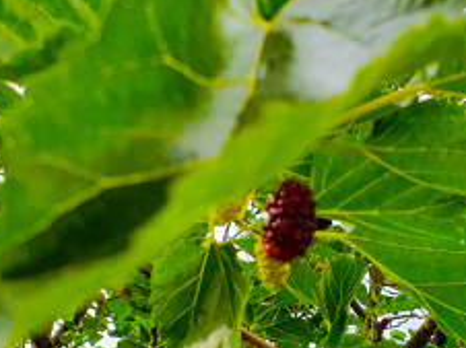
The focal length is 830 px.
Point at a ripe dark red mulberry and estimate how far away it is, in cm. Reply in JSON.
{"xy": [289, 221], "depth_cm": 21.3}
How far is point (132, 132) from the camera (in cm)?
11.6
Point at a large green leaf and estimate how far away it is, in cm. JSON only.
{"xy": [180, 122], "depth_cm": 11.8}
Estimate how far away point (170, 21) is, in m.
0.12
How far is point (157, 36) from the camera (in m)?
0.12
